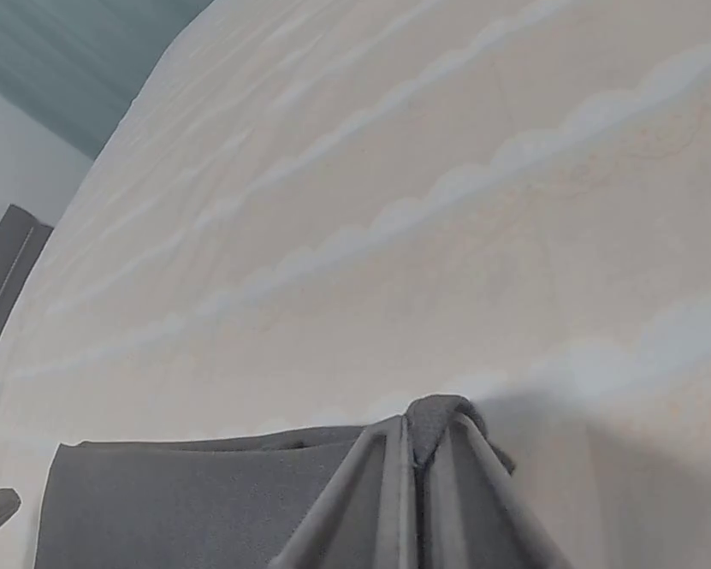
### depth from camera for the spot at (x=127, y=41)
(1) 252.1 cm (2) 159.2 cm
(2) 159.2 cm

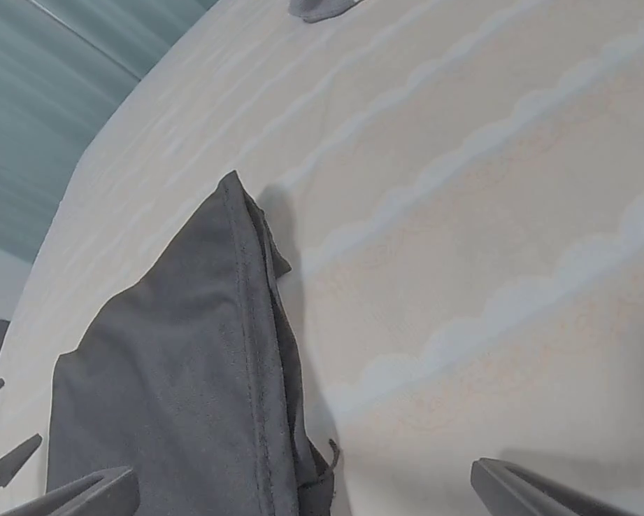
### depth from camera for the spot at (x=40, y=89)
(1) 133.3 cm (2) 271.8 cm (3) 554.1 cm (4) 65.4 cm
(1) 133.3 cm

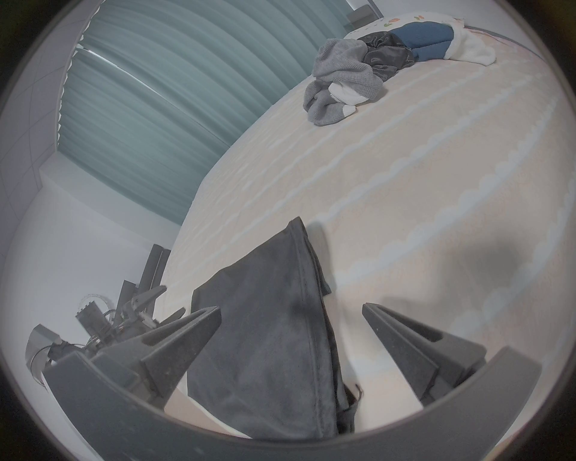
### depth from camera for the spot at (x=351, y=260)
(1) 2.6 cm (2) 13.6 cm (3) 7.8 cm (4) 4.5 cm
(2) 13.6 cm

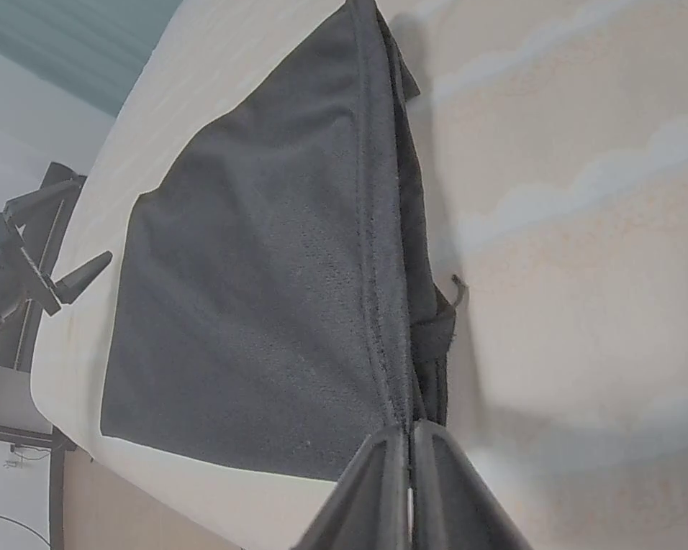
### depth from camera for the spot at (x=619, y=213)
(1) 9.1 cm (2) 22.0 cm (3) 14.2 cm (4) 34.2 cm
(1) 9.1 cm

